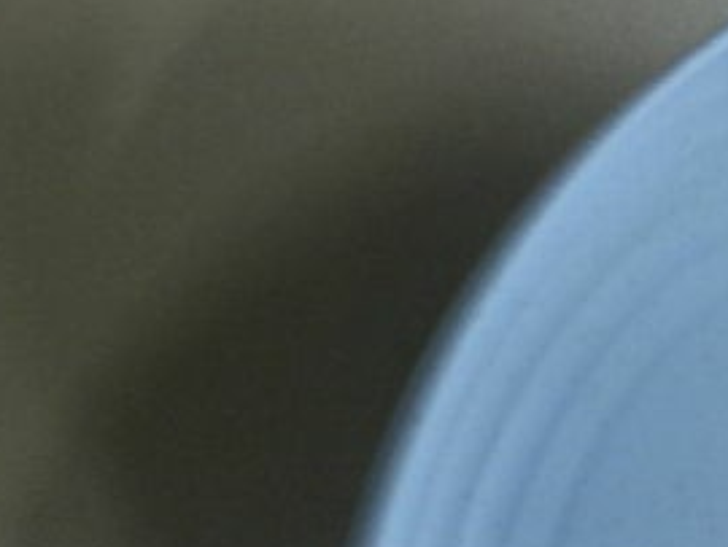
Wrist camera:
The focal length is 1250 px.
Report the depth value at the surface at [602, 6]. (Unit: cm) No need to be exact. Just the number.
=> 20
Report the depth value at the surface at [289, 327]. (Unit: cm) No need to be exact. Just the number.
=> 19
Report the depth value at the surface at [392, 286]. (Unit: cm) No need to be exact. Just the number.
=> 20
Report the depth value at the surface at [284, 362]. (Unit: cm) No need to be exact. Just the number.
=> 19
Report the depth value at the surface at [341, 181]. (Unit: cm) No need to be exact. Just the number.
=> 19
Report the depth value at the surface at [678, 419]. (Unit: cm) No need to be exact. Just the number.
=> 19
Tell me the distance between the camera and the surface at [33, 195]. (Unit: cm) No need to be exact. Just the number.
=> 17
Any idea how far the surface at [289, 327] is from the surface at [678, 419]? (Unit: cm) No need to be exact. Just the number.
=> 6
